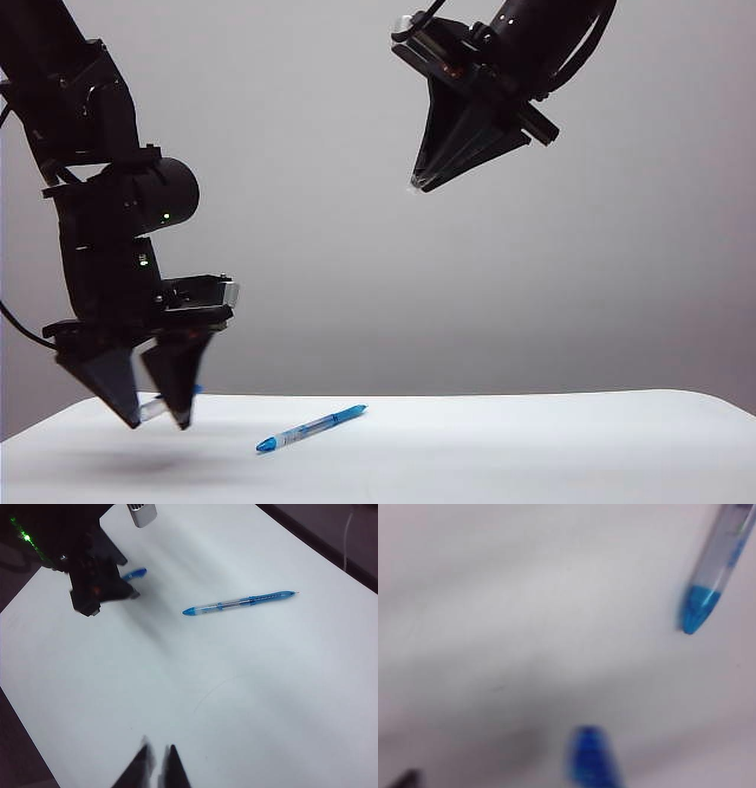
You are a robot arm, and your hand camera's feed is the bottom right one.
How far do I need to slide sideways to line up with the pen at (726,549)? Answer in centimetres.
7.4 cm right to line up with the pen at (726,549).

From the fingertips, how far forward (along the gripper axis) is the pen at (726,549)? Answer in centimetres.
About 5.9 cm along the axis.

